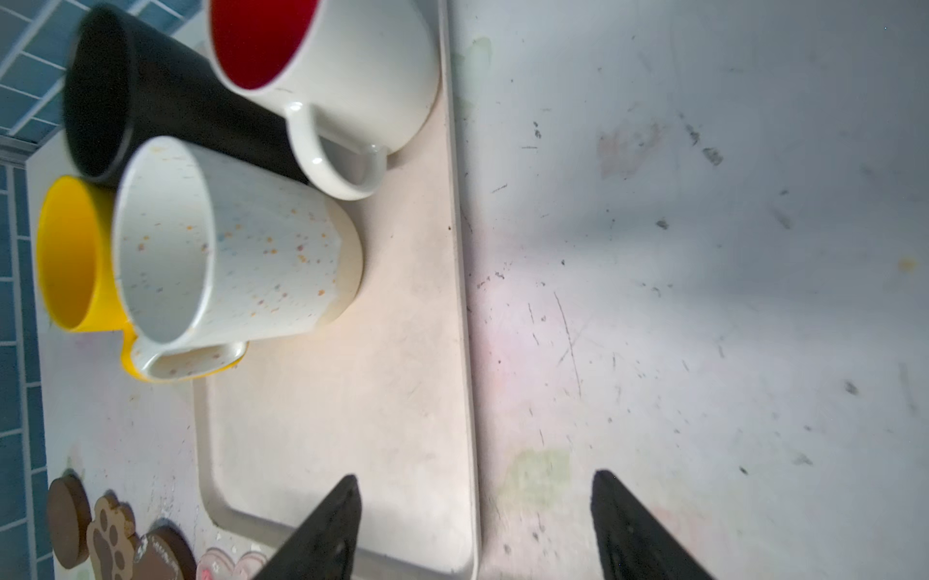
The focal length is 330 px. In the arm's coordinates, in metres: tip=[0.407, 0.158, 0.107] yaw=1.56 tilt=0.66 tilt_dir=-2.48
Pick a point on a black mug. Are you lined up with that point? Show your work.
Black mug: pixel (143, 89)
Where the gripper would land if lowered straight down: (541, 409)
Offset right in the image: about -0.169 m
Offset up in the image: about 0.150 m
Image right, in the arm's axes = (cos(yaw), sin(yaw)) = (cos(1.56), sin(1.56)) = (0.011, 1.000)
Image up, in the arm's axes = (-sin(yaw), cos(yaw)) = (-1.000, 0.011)
Move = offset right * image right + offset up * image up = -0.169 * (0.011, 1.000) + 0.150 * (-1.000, 0.011) = (-0.152, -0.167) m
Goal = tip + move = (0.407, 0.158) + (-0.152, -0.167) = (0.255, -0.009) m
Length of the move = sqrt((-0.152)^2 + (-0.167)^2) = 0.226 m
Lined up (within 0.02 m)? 0.226 >= 0.02, so no
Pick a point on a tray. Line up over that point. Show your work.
Tray: pixel (343, 399)
Where the gripper would land if lowered straight down: (541, 409)
Offset right in the image: about -0.138 m
Offset up in the image: about -0.008 m (measured in the arm's xy plane; from this camera angle, the point appears above the landing spot)
Image right, in the arm's axes = (cos(yaw), sin(yaw)) = (cos(1.56), sin(1.56)) = (0.011, 1.000)
Image up, in the arm's axes = (-sin(yaw), cos(yaw)) = (-1.000, 0.011)
Move = offset right * image right + offset up * image up = -0.138 * (0.011, 1.000) + (-0.008) * (-1.000, 0.011) = (0.006, -0.138) m
Goal = tip + move = (0.407, 0.158) + (0.006, -0.138) = (0.413, 0.020) m
Length of the move = sqrt(0.006^2 + (-0.138)^2) = 0.138 m
Lined up already (within 0.02 m)? 0.138 >= 0.02, so no
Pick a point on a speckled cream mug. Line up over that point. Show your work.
Speckled cream mug: pixel (236, 250)
Where the gripper would land if lowered straight down: (541, 409)
Offset right in the image: about -0.107 m
Offset up in the image: about 0.073 m
Image right, in the arm's axes = (cos(yaw), sin(yaw)) = (cos(1.56), sin(1.56)) = (0.011, 1.000)
Image up, in the arm's axes = (-sin(yaw), cos(yaw)) = (-1.000, 0.011)
Move = offset right * image right + offset up * image up = -0.107 * (0.011, 1.000) + 0.073 * (-1.000, 0.011) = (-0.074, -0.106) m
Goal = tip + move = (0.407, 0.158) + (-0.074, -0.106) = (0.333, 0.052) m
Length of the move = sqrt((-0.074)^2 + (-0.106)^2) = 0.129 m
Lined up already (within 0.02 m)? 0.129 >= 0.02, so no
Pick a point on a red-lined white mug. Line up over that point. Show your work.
Red-lined white mug: pixel (337, 63)
Where the gripper would land if lowered straight down: (541, 409)
Offset right in the image: about -0.066 m
Offset up in the image: about 0.145 m
Image right, in the arm's axes = (cos(yaw), sin(yaw)) = (cos(1.56), sin(1.56)) = (0.011, 1.000)
Image up, in the arm's axes = (-sin(yaw), cos(yaw)) = (-1.000, 0.011)
Move = offset right * image right + offset up * image up = -0.066 * (0.011, 1.000) + 0.145 * (-1.000, 0.011) = (-0.146, -0.064) m
Goal = tip + move = (0.407, 0.158) + (-0.146, -0.064) = (0.261, 0.094) m
Length of the move = sqrt((-0.146)^2 + (-0.064)^2) = 0.159 m
Lined up already (within 0.02 m)? 0.159 >= 0.02, so no
